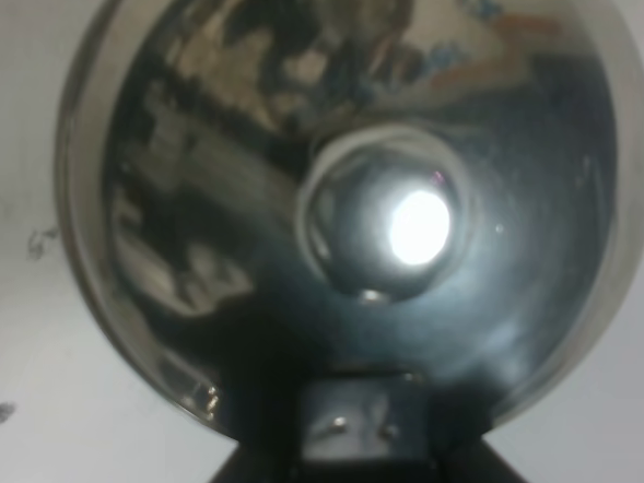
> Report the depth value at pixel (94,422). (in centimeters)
about 27.9 cm
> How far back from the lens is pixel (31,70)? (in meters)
about 0.163 m
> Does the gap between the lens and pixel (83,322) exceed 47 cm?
no
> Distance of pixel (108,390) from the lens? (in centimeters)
about 27.2 cm
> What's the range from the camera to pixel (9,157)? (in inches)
about 6.9 in
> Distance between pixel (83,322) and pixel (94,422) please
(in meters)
about 0.066 m
